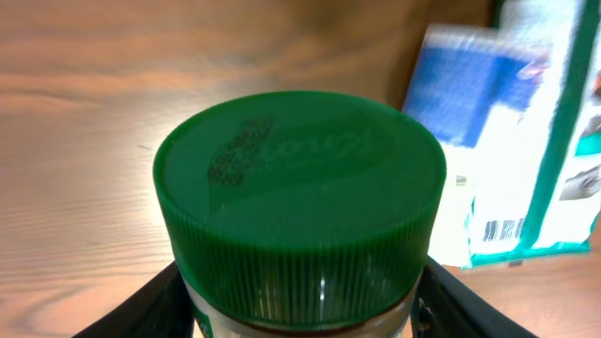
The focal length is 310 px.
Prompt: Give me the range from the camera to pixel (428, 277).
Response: Looking through the camera, pixel (428, 277) is about 7.7 cm away.

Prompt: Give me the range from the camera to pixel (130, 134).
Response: Looking through the camera, pixel (130, 134) is about 25.0 cm away.

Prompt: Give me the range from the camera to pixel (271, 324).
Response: Looking through the camera, pixel (271, 324) is about 6.5 cm away.

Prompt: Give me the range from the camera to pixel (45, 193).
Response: Looking through the camera, pixel (45, 193) is about 26.5 cm away.

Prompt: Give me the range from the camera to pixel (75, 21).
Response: Looking through the camera, pixel (75, 21) is about 21.2 cm away.

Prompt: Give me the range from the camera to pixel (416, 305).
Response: Looking through the camera, pixel (416, 305) is about 8.5 cm away.

